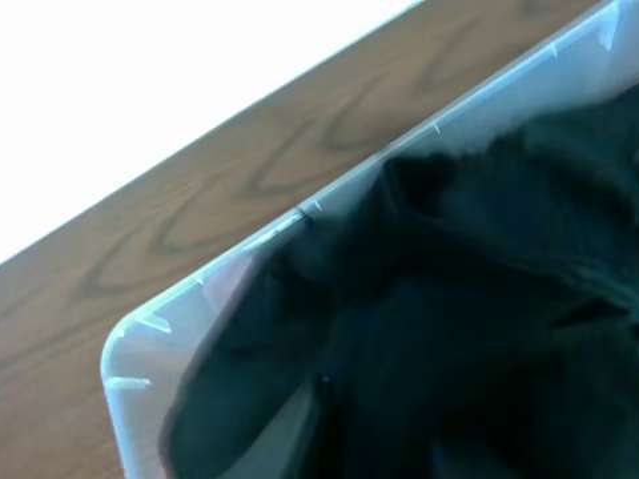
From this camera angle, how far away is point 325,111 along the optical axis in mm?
443

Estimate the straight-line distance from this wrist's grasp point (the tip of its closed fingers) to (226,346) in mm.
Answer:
193

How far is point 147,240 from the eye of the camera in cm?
45.4

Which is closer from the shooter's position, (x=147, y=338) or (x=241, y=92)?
(x=147, y=338)

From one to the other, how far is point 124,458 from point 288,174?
273 millimetres

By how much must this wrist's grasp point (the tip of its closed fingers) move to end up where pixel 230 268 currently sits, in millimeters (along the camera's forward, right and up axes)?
(158, -58, 18)

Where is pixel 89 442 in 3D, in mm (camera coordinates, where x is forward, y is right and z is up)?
(389, -196, -175)

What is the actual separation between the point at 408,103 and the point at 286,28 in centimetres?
13.8

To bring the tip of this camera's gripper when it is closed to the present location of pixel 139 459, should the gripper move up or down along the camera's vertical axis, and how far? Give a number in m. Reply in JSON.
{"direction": "down", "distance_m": 0.078}

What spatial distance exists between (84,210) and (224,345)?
319 millimetres

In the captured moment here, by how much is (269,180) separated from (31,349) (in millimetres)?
288

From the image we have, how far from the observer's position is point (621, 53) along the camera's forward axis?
0.243 meters

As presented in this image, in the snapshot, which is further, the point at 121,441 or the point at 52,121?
the point at 52,121

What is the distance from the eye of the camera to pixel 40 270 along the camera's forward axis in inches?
19.29

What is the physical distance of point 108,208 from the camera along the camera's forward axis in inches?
19.36

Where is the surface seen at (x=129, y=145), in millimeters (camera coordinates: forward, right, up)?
(461, -192, 96)

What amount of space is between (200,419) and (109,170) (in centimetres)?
31.7

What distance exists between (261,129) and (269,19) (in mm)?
106

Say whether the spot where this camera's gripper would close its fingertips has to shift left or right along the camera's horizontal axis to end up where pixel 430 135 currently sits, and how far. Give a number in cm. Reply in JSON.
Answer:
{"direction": "right", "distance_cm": 5.6}

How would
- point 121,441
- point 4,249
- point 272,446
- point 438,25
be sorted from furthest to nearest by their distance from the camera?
point 4,249 > point 438,25 > point 121,441 > point 272,446

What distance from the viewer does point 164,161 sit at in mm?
490

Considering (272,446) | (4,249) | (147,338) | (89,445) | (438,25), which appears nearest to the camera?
(272,446)

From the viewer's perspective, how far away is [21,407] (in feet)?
1.403

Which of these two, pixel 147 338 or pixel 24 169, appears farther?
pixel 24 169

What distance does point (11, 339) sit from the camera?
0.465 metres

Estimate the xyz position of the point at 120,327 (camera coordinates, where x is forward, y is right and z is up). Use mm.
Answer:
(253, -111, -50)

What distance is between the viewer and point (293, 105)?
18.10 inches
